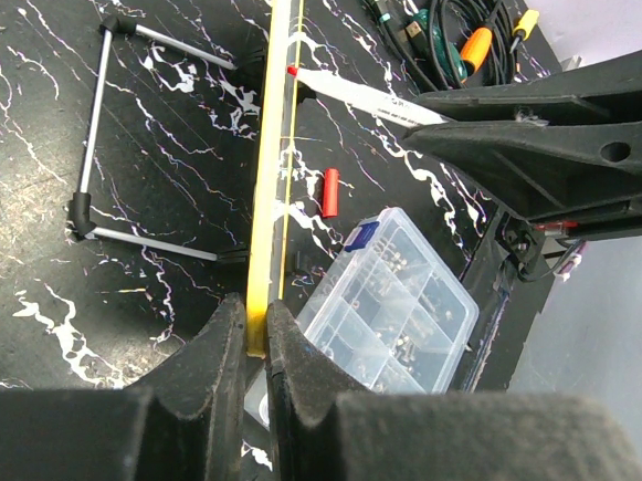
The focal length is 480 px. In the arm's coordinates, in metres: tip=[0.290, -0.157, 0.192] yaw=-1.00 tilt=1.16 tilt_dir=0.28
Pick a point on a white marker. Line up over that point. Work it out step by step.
White marker: pixel (362, 97)
Where the gripper would land: (103, 322)
Gap right in the picture: about 0.058 m
Gap up in the picture: about 0.091 m
Picture right, in the arm's axes = (cos(yaw), sin(yaw)) = (cos(-1.00), sin(-1.00)) = (0.540, -0.841)
Picture up, in the arm's axes = (-sin(yaw), cos(yaw)) = (0.841, 0.540)
Move = gap right * picture right + gap up * picture up = 0.058 * (0.540, -0.841) + 0.091 * (0.841, 0.540) = (0.108, 0.000) m
Target = tip + move = (0.290, -0.157) + (0.108, 0.000) = (0.398, -0.157) m
Length of the move = sqrt(0.108^2 + 0.000^2) = 0.108 m
Lined up to begin with (within 0.02 m)? 0.108 >= 0.02, so no
